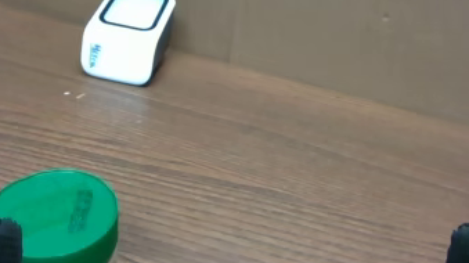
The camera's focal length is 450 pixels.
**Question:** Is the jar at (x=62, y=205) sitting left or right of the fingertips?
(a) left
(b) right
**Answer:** (a) left

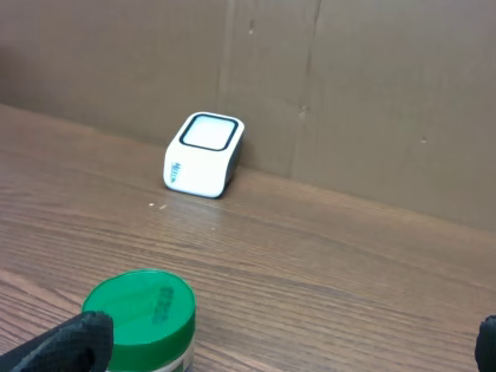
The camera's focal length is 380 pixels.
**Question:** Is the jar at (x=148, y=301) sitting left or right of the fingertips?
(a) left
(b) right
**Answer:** (a) left

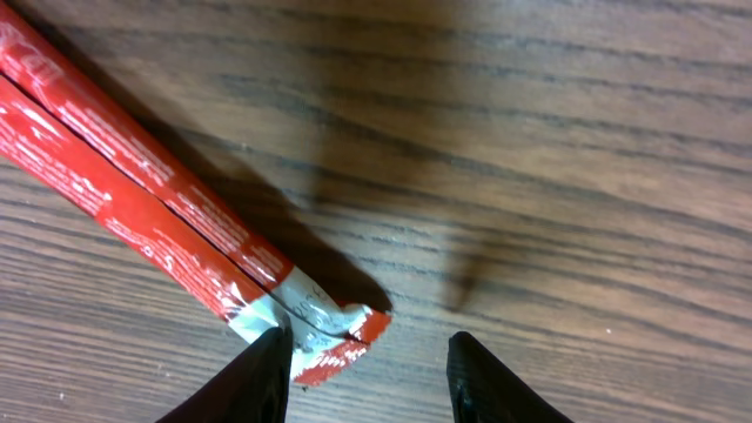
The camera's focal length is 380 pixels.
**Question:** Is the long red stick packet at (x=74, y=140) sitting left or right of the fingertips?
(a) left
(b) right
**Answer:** (a) left

